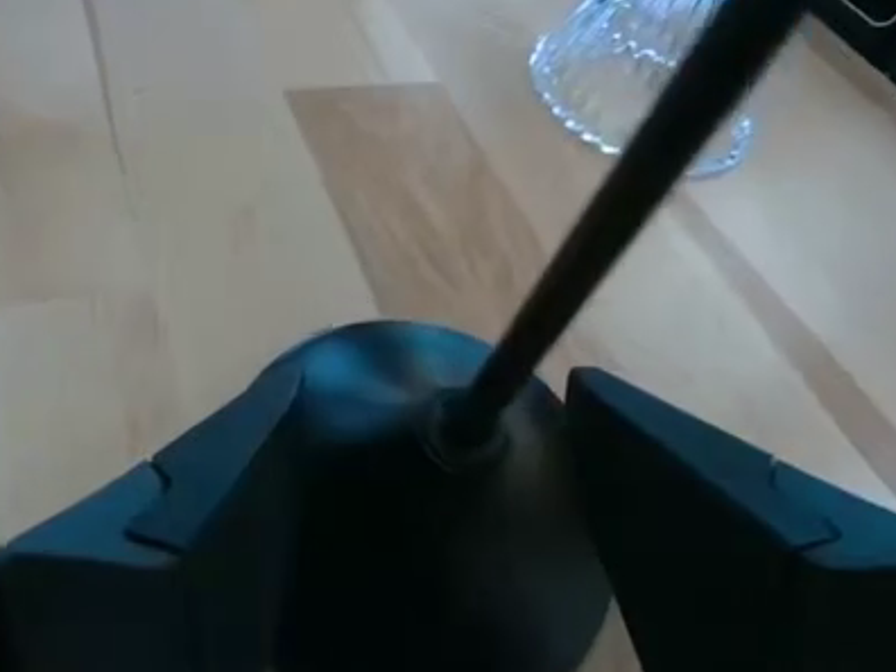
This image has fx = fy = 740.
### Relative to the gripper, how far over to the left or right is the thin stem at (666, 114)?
0.5 inches to the right

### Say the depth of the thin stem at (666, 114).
2.1 inches

